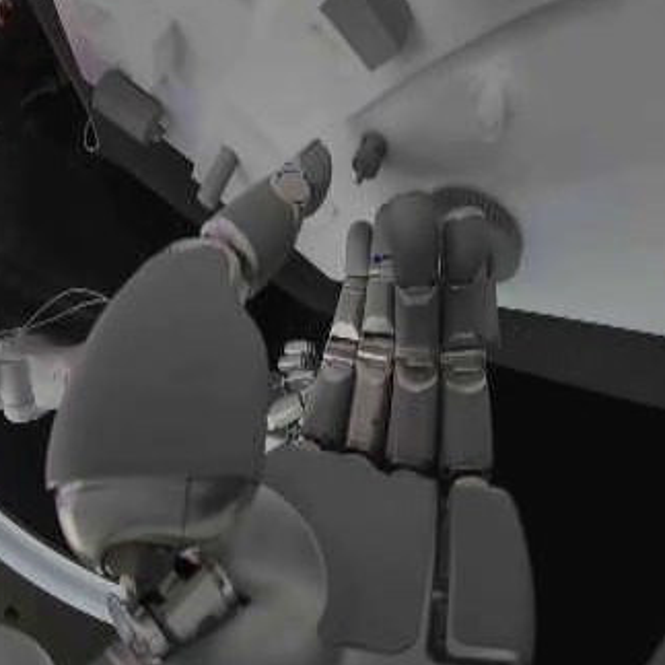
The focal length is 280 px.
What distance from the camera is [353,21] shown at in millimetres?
52

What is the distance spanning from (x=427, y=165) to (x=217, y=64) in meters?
0.117

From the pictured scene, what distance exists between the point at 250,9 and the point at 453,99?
8.5 centimetres

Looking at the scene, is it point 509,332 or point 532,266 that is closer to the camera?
point 532,266

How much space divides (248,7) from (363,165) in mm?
75

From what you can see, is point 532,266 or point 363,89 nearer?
point 363,89

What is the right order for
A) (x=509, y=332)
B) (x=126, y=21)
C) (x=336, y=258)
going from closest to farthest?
(x=126, y=21), (x=509, y=332), (x=336, y=258)

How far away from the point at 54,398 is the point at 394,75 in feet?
1.599

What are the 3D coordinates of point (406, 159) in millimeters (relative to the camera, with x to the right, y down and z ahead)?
(37, -65, 122)

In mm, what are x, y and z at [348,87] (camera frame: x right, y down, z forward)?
(9, -76, 93)

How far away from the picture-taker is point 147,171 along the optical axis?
394mm

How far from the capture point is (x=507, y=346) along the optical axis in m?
0.261

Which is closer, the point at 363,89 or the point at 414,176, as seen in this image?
the point at 363,89

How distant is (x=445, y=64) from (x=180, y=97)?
17.9 cm

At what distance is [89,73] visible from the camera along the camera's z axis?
0.155m

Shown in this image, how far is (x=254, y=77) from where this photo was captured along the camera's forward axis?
11.0 centimetres

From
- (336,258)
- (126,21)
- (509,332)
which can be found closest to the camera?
(126,21)

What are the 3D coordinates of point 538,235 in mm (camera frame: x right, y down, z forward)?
(102, -34, 115)

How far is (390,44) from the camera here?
55 millimetres

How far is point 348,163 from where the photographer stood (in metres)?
0.144

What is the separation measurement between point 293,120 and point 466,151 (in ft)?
0.279

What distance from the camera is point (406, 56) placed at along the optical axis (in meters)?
0.070

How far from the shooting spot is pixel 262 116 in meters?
0.132
